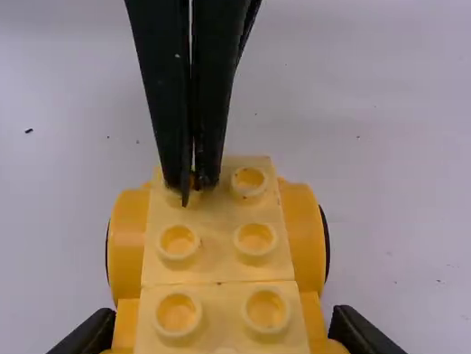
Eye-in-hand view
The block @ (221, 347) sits 1.2 inches from the gripper's fingertips.
